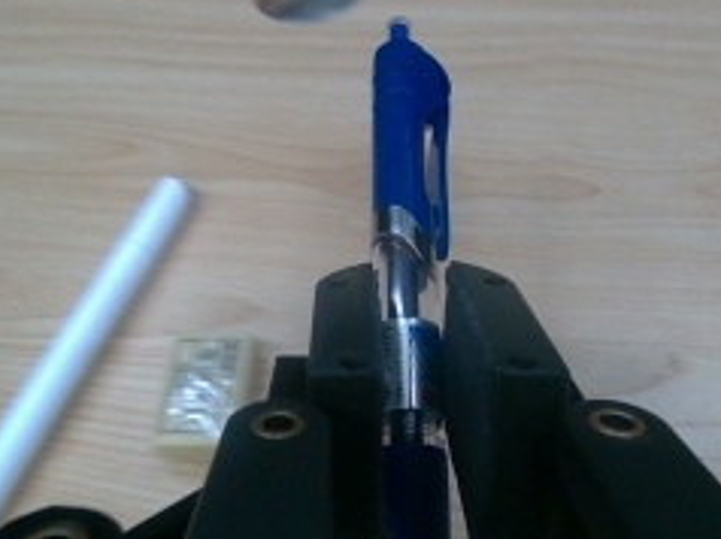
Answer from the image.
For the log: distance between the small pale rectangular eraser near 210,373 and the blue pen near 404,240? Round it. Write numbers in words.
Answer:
eight centimetres
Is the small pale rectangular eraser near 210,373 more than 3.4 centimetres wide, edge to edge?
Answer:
no
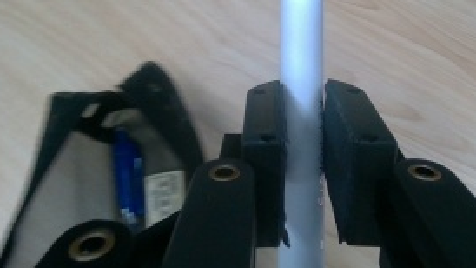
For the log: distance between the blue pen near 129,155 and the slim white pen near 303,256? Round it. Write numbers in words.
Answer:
eighteen centimetres
